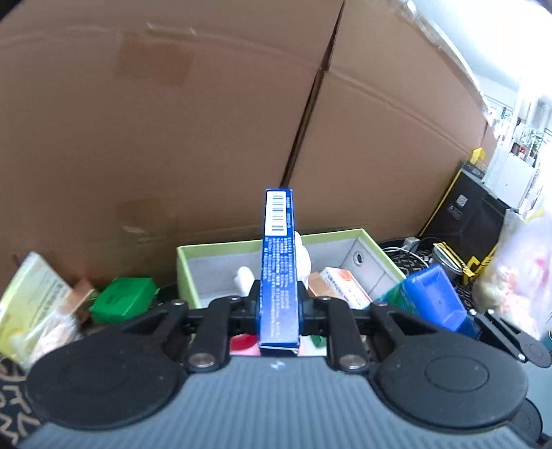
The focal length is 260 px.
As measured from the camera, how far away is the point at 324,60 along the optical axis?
235 mm

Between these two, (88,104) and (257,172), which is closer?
(88,104)

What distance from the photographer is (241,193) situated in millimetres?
294

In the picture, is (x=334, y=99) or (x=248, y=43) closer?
(x=248, y=43)

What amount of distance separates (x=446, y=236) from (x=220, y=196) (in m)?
0.582

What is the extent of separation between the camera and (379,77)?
27.7 centimetres

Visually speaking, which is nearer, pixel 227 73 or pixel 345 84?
pixel 227 73

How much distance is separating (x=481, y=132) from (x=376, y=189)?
1.599 feet

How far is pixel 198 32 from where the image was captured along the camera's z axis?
16.3cm

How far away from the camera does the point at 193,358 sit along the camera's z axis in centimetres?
6.0

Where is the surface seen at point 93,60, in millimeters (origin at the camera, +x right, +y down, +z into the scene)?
(-143, -128, 131)

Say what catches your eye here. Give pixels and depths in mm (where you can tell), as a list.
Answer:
- white plastic bottle [303, 259]
- white barcode label [276, 212]
- pale yellow-green packet [31, 304]
- blue square plastic tub [434, 297]
- orange-and-white carton [345, 285]: 356 mm
- green plastic box [124, 297]: 226 mm

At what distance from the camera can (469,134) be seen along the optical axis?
49.2cm

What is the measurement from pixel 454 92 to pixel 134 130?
55.0 cm

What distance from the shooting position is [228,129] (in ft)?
0.777

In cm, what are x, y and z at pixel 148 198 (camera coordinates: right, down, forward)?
(-12.8, -2.6, 23.4)

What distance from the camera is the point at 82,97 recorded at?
0.471ft

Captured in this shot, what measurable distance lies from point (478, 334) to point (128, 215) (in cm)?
33.7
